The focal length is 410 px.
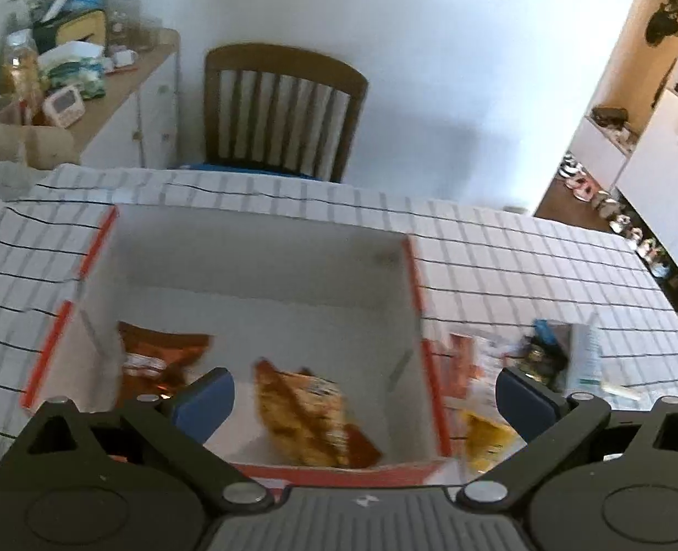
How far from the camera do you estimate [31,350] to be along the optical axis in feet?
1.041

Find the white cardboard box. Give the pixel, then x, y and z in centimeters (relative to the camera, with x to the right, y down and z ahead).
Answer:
[260,259], at (-7.3, -1.5, 38.1)

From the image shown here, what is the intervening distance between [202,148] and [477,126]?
2.779 feet

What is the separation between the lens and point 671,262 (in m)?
1.840

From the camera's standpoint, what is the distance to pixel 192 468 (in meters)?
0.066

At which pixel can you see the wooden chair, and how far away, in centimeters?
(282, 110), 106.8 centimeters

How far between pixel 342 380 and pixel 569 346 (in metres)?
0.242

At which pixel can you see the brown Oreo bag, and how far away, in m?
(161, 352), 0.297 m

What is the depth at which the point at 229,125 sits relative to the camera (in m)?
1.098

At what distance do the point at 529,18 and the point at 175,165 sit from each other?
1103 millimetres

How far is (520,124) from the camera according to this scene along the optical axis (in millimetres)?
1159

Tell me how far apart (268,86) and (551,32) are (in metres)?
0.834

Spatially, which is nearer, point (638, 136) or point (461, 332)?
point (461, 332)

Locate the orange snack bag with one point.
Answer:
(310, 418)

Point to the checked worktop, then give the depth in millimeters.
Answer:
(535, 259), 554 millimeters

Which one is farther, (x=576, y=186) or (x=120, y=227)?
(x=576, y=186)

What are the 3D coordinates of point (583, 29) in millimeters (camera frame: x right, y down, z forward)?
(715, -737, 904)

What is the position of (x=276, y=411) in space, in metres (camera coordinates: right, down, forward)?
(-0.044, 0.095, 0.276)

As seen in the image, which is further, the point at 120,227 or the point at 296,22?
the point at 296,22

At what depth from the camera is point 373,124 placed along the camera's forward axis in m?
1.157

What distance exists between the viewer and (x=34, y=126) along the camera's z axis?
46.1 centimetres

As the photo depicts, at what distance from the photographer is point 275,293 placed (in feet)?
1.353
